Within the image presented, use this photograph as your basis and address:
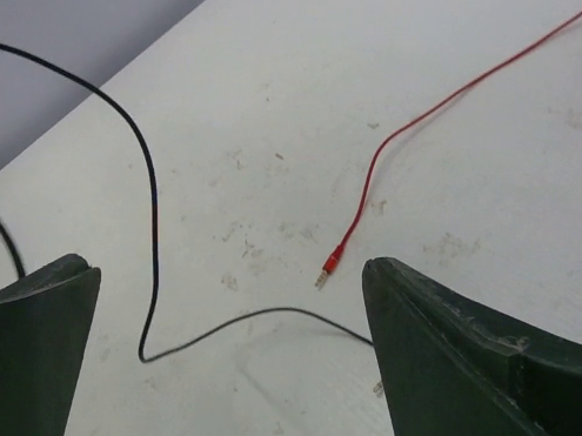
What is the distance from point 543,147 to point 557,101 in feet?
0.162

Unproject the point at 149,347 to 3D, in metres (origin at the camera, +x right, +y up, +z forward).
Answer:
(-0.115, -0.105, 0.409)

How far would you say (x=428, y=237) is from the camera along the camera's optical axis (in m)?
0.384

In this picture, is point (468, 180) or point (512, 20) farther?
point (512, 20)

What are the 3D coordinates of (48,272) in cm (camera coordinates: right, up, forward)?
(-6.0, -1.3, 12.1)

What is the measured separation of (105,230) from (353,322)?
0.294 m

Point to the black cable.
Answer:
[154, 216]

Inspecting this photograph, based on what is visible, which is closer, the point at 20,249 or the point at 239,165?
the point at 239,165

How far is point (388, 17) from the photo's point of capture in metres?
0.576

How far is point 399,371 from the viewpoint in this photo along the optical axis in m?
0.125

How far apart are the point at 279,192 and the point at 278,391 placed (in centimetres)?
18.4

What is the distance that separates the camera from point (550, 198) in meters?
0.369

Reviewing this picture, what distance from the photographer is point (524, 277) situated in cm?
34.0

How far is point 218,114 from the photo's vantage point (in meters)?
0.580

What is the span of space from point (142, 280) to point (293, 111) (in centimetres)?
23.0

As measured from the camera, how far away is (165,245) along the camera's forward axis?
0.478 metres

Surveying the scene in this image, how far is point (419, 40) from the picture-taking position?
53.1 cm

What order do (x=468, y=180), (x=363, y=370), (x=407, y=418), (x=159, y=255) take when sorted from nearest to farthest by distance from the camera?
(x=407, y=418) < (x=363, y=370) < (x=468, y=180) < (x=159, y=255)
